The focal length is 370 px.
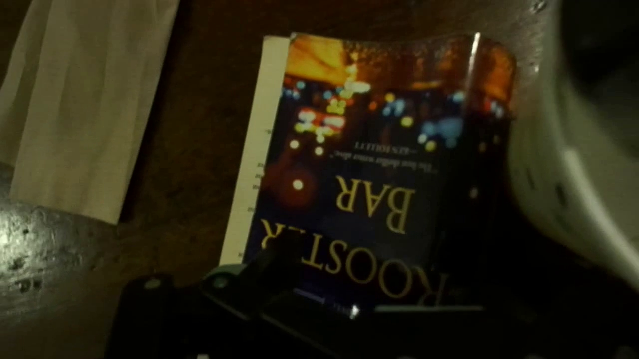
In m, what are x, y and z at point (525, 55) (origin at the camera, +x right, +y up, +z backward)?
(0.089, 0.055, -0.159)

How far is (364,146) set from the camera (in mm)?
145

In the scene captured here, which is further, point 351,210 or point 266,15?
point 266,15

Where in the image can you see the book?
(380, 124)

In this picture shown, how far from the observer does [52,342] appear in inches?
8.49

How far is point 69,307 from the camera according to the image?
214 mm

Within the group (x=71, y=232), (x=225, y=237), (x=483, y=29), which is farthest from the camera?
(x=71, y=232)

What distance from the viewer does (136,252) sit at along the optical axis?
20.5 centimetres

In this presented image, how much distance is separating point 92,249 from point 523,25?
252mm

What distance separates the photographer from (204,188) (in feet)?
0.643

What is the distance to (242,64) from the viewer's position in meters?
0.196

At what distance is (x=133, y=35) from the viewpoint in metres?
0.212

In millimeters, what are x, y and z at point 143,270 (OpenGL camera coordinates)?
(-98, -50, -203)

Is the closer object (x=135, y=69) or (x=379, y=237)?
(x=379, y=237)

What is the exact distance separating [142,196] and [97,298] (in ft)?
0.211

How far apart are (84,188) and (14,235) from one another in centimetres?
6.3

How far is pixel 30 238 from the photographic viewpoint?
0.226 metres

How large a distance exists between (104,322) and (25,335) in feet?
0.196
